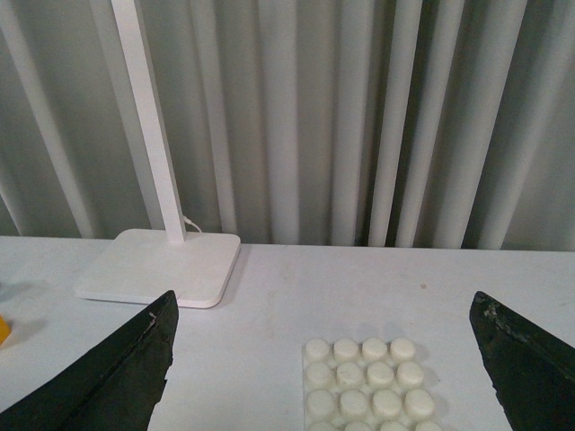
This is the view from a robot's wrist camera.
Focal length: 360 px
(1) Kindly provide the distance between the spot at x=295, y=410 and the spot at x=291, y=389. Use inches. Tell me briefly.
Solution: Going straight from the spot at x=295, y=410 to the spot at x=291, y=389 covers 0.9in.
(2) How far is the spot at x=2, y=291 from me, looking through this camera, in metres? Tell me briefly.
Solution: The spot at x=2, y=291 has a depth from the camera of 0.502m.
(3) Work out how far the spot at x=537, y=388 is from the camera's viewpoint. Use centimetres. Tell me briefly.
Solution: From the viewpoint of this photo, the spot at x=537, y=388 is 7.6cm away.
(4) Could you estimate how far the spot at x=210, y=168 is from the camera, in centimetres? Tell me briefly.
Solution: Along the camera's viewing axis, the spot at x=210, y=168 is 61.1cm out.
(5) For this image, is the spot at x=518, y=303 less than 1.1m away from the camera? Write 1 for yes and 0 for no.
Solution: 1
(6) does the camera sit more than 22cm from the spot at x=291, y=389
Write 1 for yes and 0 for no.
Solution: 1
